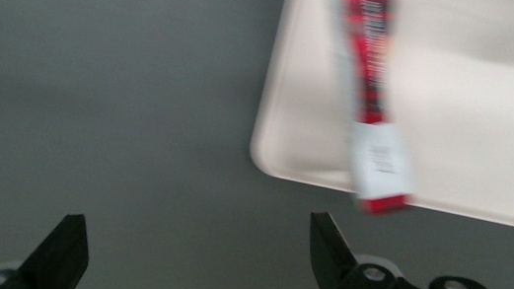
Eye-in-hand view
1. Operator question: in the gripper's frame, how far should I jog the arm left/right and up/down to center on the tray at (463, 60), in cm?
right: 26.4, up: 4.6
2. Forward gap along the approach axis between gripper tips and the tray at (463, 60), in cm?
24.4
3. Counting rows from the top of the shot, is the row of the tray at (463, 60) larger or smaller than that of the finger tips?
smaller
